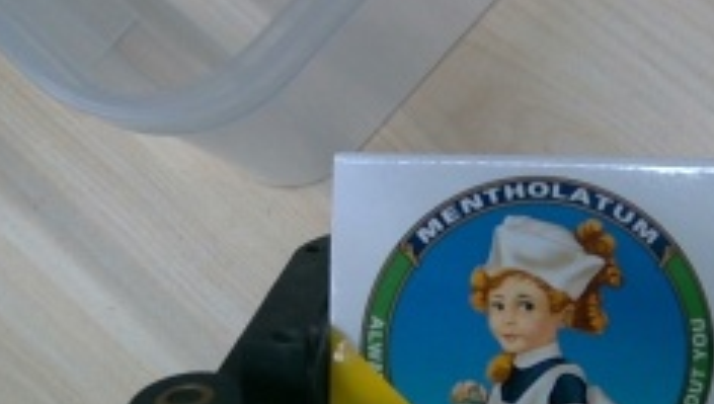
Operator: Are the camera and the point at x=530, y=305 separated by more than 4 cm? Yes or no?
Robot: yes
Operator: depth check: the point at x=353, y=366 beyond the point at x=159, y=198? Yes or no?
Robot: no
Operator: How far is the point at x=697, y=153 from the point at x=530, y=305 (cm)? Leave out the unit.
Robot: 17.0
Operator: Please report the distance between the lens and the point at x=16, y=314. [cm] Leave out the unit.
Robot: 24.4
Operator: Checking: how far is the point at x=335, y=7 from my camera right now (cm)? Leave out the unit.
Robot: 24.3
